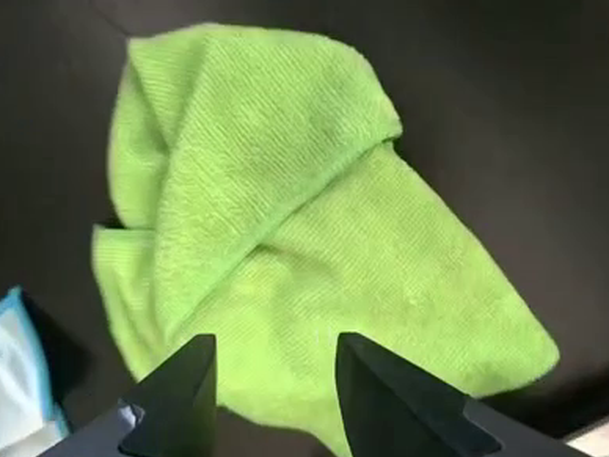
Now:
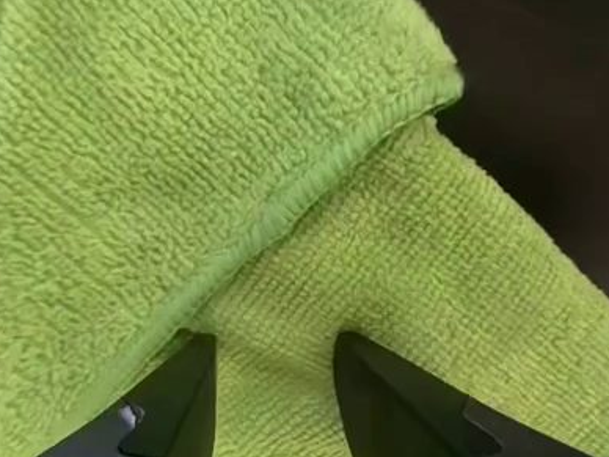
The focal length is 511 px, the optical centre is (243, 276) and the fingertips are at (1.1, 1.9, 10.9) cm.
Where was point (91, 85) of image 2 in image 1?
[229, 120]
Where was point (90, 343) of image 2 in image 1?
[214, 248]
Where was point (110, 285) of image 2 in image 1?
[228, 218]
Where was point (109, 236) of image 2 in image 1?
[230, 193]
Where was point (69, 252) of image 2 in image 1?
[209, 199]
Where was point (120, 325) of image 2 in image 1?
[231, 238]
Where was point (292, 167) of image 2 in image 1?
[323, 162]
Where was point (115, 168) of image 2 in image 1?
[237, 160]
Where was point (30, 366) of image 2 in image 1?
[182, 259]
